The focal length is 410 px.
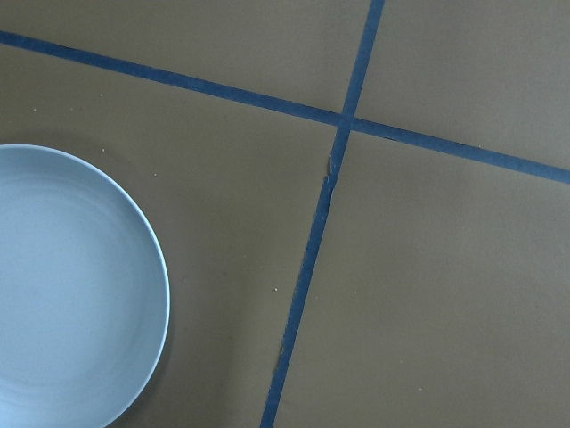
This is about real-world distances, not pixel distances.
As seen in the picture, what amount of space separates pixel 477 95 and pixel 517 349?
7.93 inches

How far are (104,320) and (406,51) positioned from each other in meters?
0.318

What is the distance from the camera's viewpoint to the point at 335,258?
325 millimetres

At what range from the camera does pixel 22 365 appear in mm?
328

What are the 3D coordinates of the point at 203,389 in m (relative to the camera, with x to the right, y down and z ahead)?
(-0.066, 0.142, 0.331)

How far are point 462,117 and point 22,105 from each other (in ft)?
1.146

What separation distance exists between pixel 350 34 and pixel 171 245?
218 mm

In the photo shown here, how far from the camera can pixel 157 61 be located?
0.326 m

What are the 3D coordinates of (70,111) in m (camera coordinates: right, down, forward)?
(-0.172, -0.081, 0.329)

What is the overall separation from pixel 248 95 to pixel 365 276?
170 millimetres

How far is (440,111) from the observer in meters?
0.320

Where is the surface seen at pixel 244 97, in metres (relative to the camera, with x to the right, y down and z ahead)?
(-0.033, -0.091, 0.324)

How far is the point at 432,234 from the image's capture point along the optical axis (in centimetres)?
32.3

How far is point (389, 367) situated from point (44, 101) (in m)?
0.348

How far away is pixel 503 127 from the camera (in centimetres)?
32.0

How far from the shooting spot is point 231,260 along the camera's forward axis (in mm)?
328

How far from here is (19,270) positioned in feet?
1.073

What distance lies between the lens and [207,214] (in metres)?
0.327
